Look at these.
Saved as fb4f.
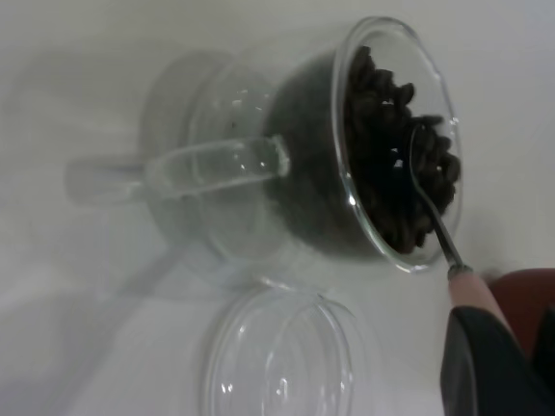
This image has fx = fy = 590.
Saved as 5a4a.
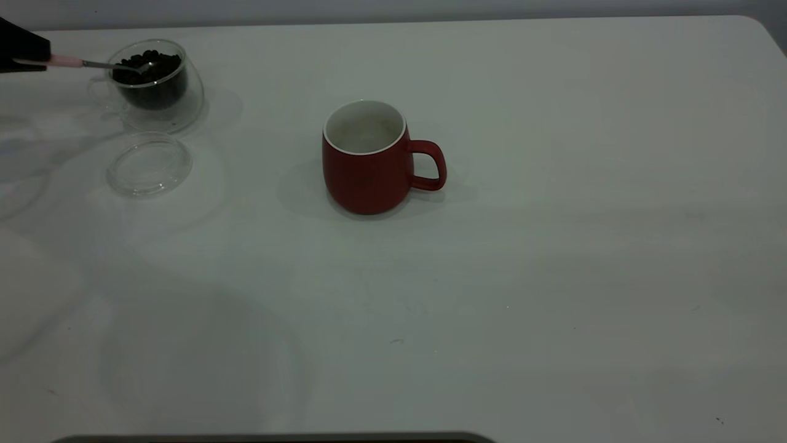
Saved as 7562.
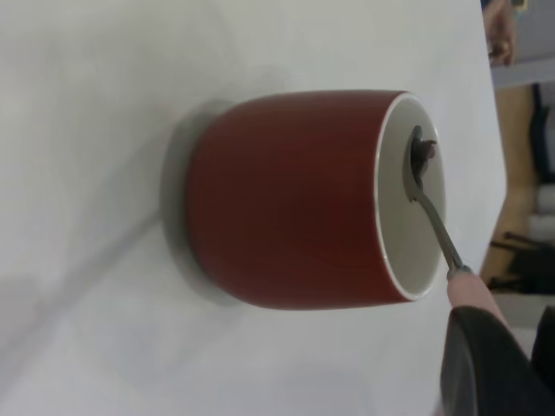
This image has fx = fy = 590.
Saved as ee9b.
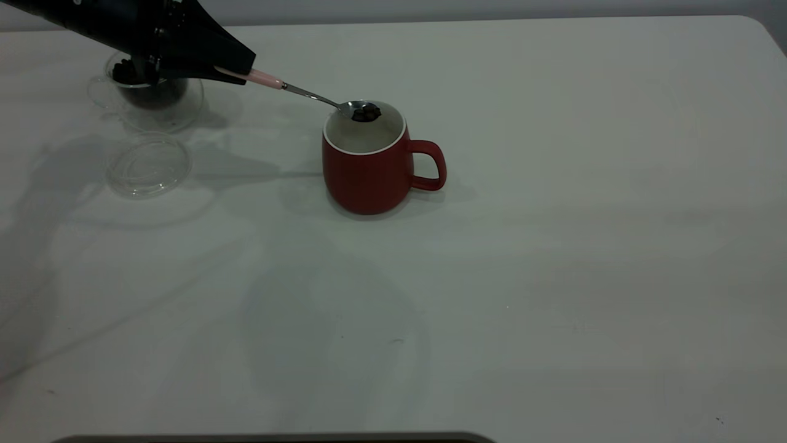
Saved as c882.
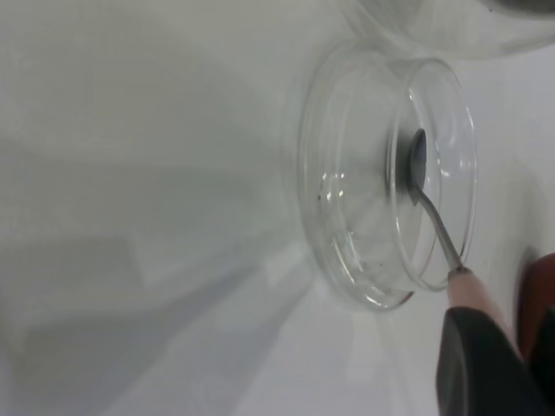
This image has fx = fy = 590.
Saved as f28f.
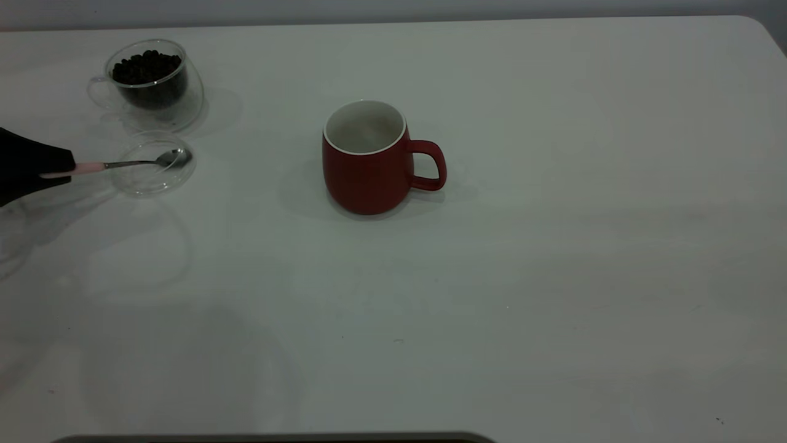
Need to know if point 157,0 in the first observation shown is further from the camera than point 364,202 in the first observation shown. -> yep
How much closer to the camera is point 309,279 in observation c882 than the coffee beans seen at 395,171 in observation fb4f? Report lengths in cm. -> 3.2
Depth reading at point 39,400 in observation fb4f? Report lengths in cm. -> 18.2
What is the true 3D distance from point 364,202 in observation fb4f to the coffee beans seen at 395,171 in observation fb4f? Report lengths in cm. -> 2.6
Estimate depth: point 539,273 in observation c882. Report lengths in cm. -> 36.7
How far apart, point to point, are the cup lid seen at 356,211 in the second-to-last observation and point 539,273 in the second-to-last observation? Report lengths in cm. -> 21.6
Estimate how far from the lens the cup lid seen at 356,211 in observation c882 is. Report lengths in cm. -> 20.2
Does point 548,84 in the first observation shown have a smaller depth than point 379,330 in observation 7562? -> nope
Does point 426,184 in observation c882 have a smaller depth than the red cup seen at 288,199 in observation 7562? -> nope
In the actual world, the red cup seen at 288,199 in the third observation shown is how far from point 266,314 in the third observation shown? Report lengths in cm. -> 10.8
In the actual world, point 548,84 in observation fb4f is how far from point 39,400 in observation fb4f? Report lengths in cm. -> 60.9
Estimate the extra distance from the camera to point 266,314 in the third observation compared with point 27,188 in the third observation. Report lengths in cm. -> 11.1
